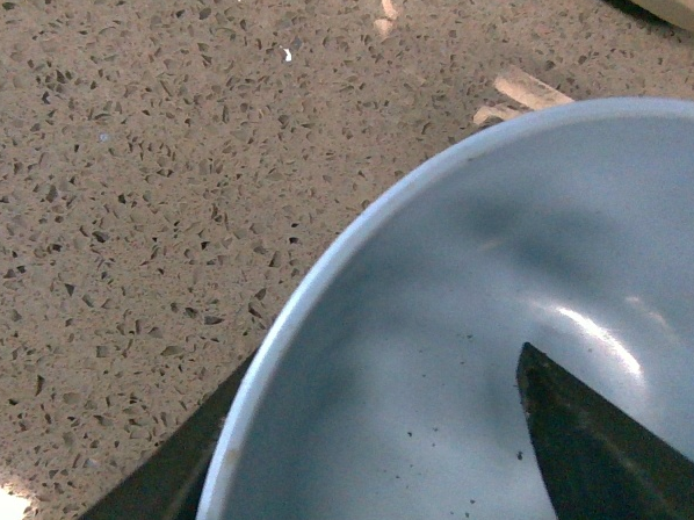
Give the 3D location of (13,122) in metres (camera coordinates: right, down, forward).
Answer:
(-0.076, -0.031, 0.105)

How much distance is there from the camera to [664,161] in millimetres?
78

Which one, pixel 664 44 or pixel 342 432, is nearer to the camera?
pixel 342 432

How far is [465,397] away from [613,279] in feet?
0.141

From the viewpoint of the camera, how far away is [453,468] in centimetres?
10.5

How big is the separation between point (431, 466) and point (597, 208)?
6.6 cm

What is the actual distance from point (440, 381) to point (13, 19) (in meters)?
0.131

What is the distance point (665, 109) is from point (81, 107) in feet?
0.384

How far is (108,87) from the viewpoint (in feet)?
0.361

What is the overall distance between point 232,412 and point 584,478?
5.9 centimetres

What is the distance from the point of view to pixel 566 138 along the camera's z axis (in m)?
0.068

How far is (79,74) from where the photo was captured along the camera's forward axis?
109 mm

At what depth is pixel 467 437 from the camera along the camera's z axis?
106mm

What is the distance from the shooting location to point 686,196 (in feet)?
0.278

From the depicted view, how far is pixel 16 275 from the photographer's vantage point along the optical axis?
100 millimetres

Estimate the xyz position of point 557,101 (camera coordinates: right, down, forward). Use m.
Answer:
(0.060, -0.045, 0.131)

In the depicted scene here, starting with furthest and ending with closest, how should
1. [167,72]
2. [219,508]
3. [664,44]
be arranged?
[664,44] → [167,72] → [219,508]

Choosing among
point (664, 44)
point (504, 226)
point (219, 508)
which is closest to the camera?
point (219, 508)

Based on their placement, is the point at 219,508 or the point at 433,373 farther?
the point at 433,373

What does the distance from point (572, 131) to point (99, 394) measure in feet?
0.342

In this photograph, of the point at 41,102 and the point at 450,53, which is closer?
the point at 41,102

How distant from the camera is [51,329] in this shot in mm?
100

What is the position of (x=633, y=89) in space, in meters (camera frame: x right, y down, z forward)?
(0.085, -0.051, 0.137)
